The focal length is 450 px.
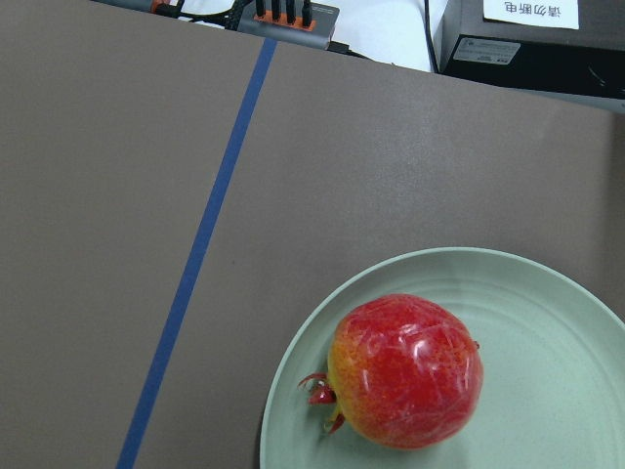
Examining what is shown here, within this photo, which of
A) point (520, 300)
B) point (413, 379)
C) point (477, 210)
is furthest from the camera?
point (477, 210)

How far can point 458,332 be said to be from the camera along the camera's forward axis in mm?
222

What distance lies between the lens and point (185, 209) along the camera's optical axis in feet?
1.007

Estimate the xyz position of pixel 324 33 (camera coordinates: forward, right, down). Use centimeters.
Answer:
(38.0, 1.0, -16.8)

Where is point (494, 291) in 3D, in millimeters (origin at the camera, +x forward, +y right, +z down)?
(275, 111, 36)

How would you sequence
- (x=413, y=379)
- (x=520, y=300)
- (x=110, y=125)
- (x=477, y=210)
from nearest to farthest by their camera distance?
1. (x=413, y=379)
2. (x=520, y=300)
3. (x=477, y=210)
4. (x=110, y=125)

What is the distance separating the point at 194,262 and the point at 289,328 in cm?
7.6

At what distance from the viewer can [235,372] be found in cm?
28.0

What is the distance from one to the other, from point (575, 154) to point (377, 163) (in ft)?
0.447

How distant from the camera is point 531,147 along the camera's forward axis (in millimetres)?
311

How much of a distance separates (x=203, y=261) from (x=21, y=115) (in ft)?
0.583

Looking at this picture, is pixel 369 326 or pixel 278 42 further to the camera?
pixel 278 42

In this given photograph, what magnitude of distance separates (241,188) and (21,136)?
166 mm

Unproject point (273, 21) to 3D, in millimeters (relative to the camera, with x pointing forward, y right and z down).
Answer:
(381, -33, -178)

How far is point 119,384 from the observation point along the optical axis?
28.0cm

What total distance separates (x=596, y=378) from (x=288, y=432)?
182mm

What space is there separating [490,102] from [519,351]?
0.563 feet

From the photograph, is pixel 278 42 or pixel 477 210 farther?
pixel 278 42

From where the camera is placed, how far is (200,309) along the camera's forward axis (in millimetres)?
290

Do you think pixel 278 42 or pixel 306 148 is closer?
pixel 306 148

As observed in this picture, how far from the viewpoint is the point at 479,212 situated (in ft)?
0.986

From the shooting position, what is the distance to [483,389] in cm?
26.8

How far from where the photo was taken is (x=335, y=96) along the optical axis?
0.325 metres
